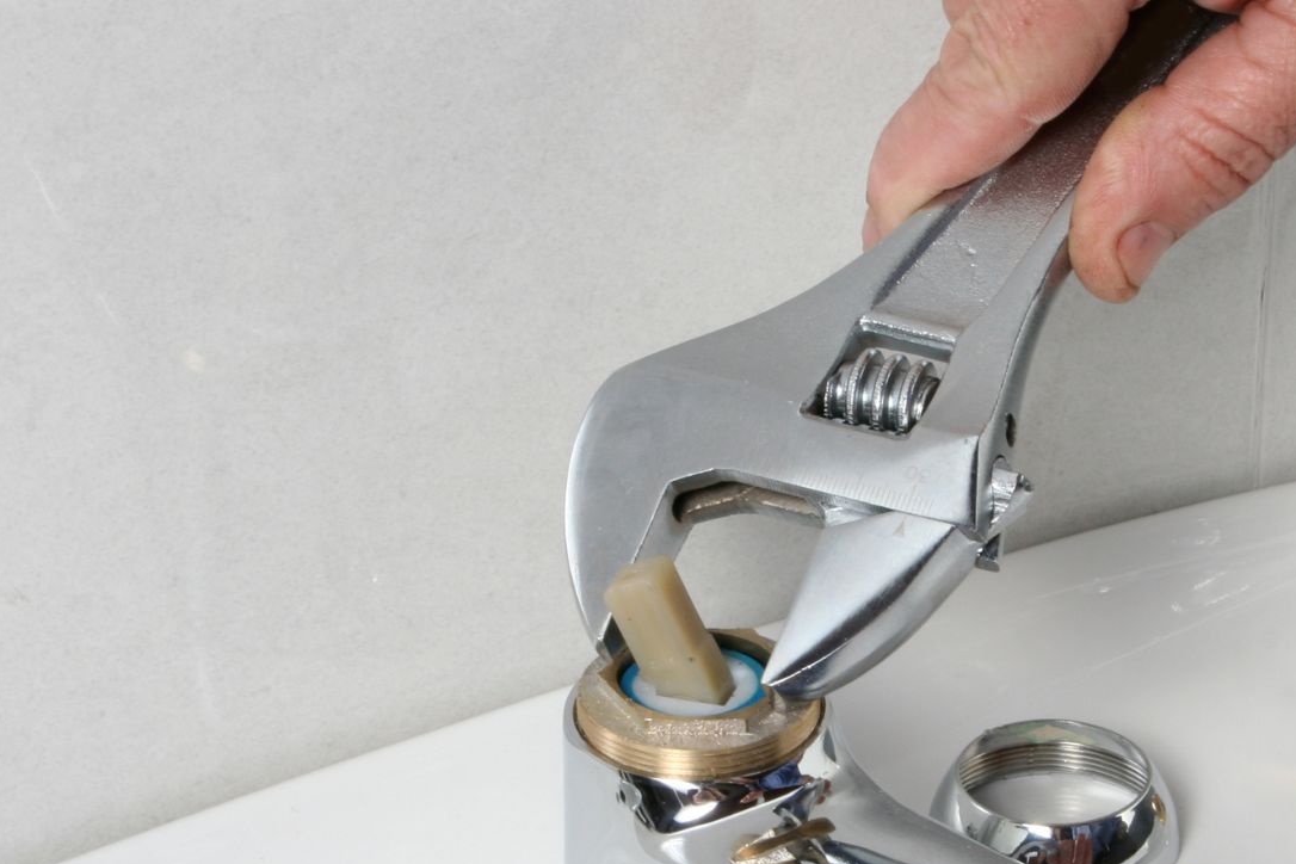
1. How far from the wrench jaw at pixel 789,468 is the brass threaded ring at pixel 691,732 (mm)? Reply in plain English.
That's roughly 48 mm.
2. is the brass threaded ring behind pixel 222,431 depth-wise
No.
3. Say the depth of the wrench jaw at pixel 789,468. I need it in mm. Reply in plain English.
440 mm from the camera.
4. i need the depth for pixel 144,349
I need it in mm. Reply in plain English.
479 mm from the camera.
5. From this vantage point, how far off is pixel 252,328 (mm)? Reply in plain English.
Maybe 486 mm.
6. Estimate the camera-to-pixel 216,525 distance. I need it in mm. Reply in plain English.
Approximately 500 mm.
